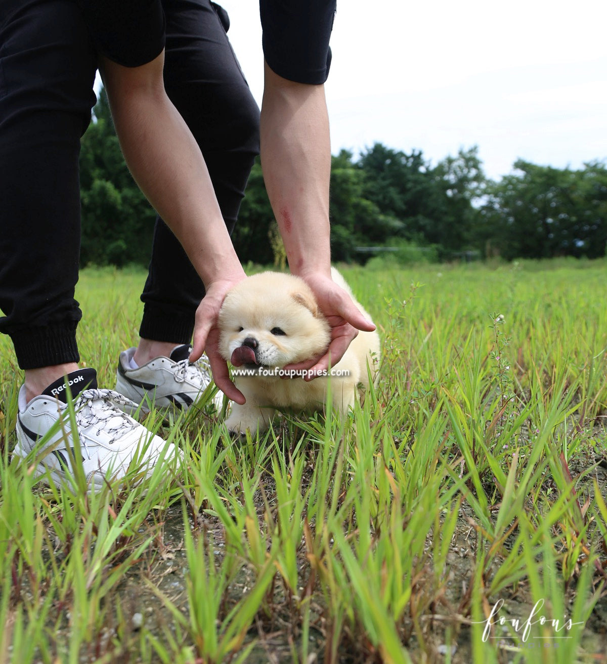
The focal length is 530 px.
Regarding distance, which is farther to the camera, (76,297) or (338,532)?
(76,297)

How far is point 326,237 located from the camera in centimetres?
146

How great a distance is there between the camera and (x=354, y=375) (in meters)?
1.47

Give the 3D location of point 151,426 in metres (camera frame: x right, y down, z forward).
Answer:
(-0.36, 0.23, 1.28)

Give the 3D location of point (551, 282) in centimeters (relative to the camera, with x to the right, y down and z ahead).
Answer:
(259, -51, 557)

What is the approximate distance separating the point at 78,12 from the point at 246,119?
614mm

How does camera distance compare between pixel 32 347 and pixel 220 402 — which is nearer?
pixel 32 347

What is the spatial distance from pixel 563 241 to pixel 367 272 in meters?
14.7

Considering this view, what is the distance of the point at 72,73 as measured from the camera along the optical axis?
1.19 metres

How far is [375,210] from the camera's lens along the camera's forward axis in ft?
79.6

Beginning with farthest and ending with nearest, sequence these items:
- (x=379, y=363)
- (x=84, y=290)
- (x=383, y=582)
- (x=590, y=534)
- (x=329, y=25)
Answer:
(x=84, y=290) → (x=379, y=363) → (x=329, y=25) → (x=590, y=534) → (x=383, y=582)

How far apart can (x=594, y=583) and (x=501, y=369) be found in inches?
25.2

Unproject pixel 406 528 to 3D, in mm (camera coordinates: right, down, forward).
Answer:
(154, 293, 796)

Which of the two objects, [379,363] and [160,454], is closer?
[160,454]

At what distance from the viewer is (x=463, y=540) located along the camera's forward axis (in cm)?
94

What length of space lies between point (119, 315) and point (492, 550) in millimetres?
2457

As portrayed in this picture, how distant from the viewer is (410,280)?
4.56 m

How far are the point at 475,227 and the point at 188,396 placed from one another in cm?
2266

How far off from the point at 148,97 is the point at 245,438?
0.91 m

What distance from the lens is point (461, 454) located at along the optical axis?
125 cm

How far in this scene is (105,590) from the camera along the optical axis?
2.43ft

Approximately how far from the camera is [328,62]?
1.57 m

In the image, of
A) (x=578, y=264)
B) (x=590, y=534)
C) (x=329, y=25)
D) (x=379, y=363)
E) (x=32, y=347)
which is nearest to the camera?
(x=590, y=534)
